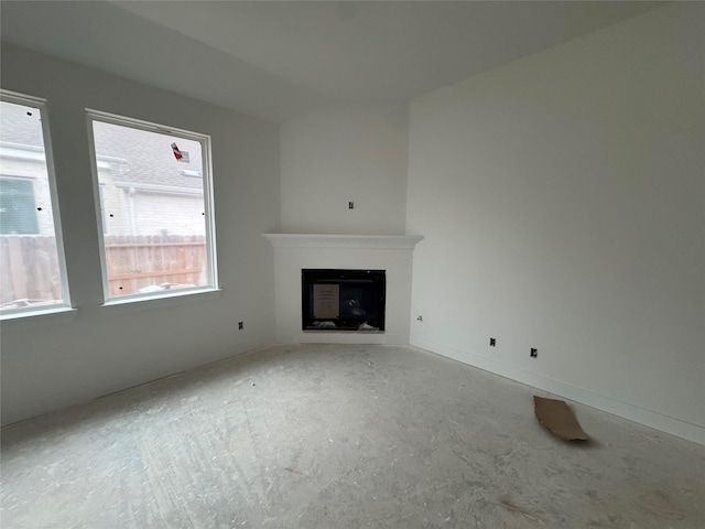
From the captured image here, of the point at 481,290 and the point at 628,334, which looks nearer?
the point at 628,334

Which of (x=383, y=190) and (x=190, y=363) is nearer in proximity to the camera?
(x=190, y=363)

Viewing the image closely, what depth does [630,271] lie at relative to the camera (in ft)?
6.83

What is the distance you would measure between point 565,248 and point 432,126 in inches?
68.9

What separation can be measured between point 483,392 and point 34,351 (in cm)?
339

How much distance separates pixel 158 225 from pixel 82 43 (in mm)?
1316

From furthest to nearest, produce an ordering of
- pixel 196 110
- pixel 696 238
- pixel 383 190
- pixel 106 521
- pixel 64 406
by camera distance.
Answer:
pixel 383 190 → pixel 196 110 → pixel 64 406 → pixel 696 238 → pixel 106 521

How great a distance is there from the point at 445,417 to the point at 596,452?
0.90 metres

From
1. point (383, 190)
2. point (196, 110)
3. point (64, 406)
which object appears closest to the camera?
point (64, 406)

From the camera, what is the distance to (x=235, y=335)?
3158mm

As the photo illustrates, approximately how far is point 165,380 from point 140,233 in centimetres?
132

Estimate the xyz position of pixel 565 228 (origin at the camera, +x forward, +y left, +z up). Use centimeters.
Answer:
(234, -170, 29)

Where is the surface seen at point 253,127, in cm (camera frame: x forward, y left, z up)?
(312, 105, 146)

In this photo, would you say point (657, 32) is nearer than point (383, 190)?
Yes

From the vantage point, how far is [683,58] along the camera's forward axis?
1812mm

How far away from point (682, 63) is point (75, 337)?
14.9 ft

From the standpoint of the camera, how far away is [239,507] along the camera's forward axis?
1.41m

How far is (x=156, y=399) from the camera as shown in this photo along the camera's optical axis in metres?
2.31

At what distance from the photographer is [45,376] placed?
2100 millimetres

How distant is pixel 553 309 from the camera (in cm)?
244

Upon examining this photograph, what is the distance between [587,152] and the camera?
2.20 m

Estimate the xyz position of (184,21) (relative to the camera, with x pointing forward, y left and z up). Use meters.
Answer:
(1.91, 1.10, 1.58)

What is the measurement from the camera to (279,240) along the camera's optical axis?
3.37 metres
